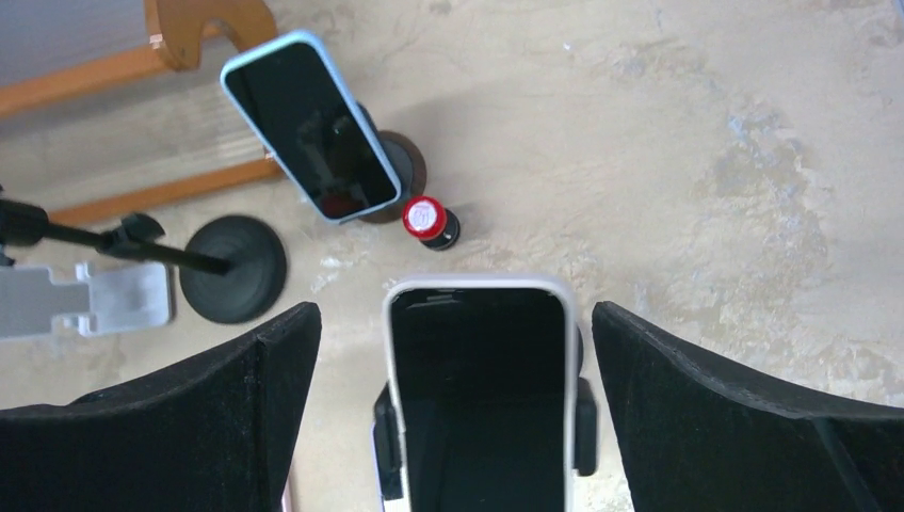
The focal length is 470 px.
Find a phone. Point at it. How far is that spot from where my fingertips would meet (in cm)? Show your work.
Where the fingertips would meet: at (455, 311), depth ≈ 15.0 cm
Phone: at (280, 79), depth ≈ 31.3 cm
Ahead = object depth − fingertip depth = 31.3 − 15.0 = 16.3 cm
Right of the fingertips ≈ -12.1 cm
Down from the fingertips ≈ -14.0 cm
Straight-line distance = √(ahead² + right² + down²) = √(16.3² + (-12.1)² + (-14.0)²) = 24.7 cm
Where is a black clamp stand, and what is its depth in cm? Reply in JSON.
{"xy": [230, 261], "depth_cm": 45.5}
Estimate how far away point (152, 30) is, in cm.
31.3
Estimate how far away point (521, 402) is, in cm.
18.8
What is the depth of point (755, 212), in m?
0.406
